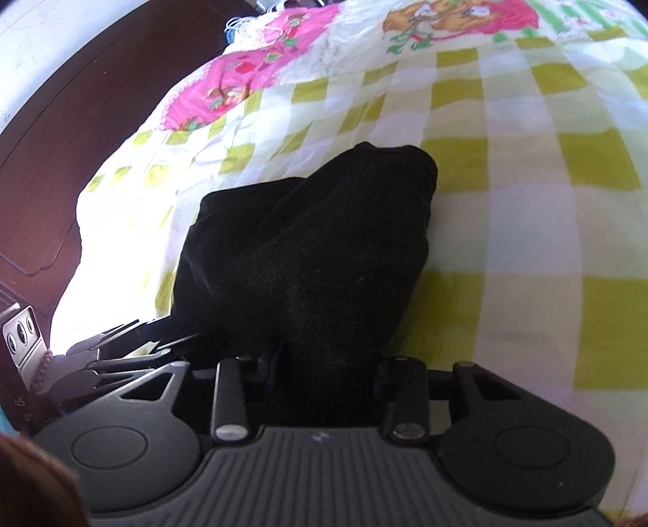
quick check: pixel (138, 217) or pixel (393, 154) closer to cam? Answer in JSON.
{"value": "pixel (393, 154)"}
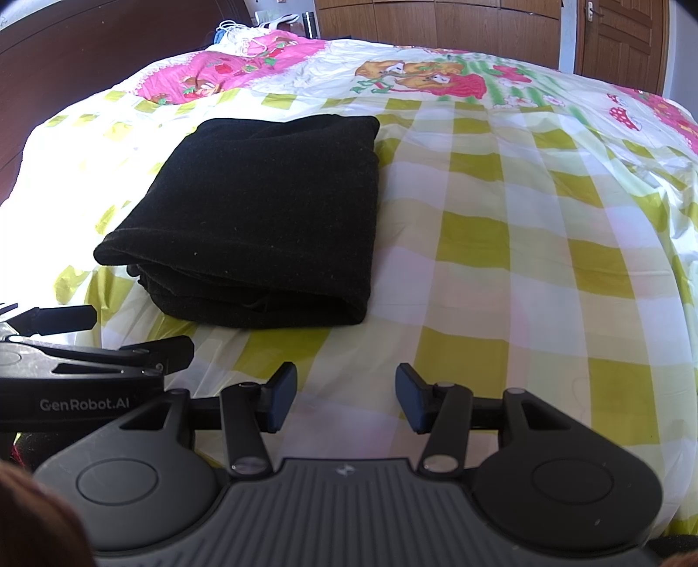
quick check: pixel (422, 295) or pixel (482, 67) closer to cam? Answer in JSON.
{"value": "pixel (422, 295)"}
